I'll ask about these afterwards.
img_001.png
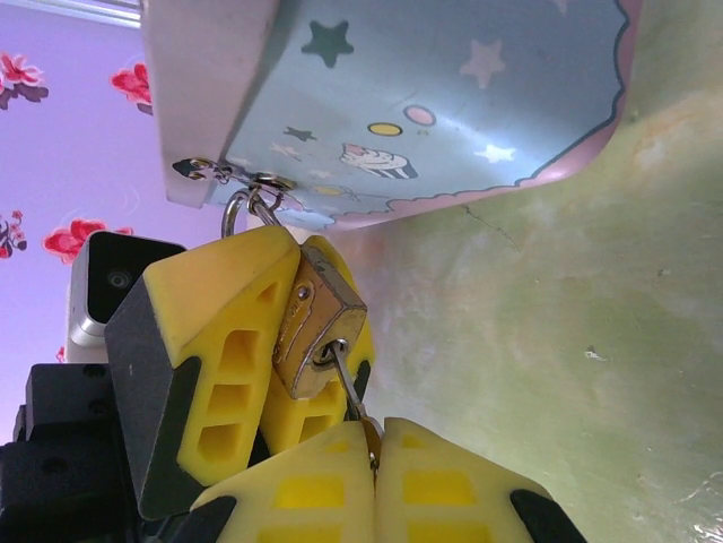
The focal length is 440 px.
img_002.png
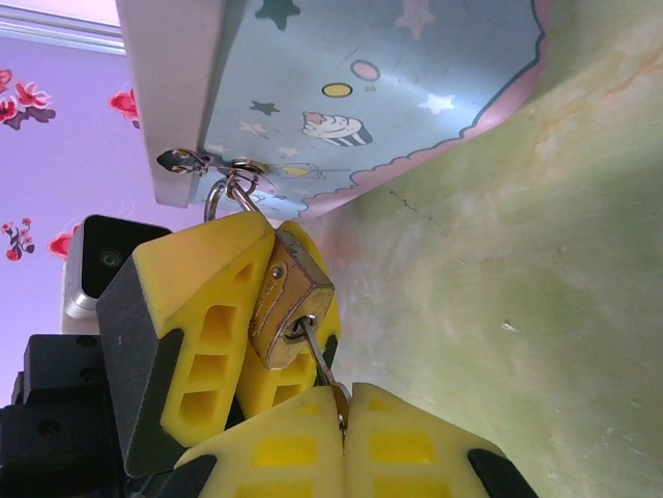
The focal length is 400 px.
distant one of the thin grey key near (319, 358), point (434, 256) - Point (434, 256)
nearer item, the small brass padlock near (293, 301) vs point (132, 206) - The small brass padlock near (293, 301)
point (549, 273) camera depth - 9.7 cm
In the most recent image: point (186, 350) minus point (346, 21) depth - 3.6 cm
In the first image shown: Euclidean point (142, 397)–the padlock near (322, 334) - 4.6 cm
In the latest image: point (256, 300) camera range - 11.1 cm
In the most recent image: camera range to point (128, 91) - 73.7 cm
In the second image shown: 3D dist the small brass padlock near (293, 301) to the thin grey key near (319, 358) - 2.1 cm
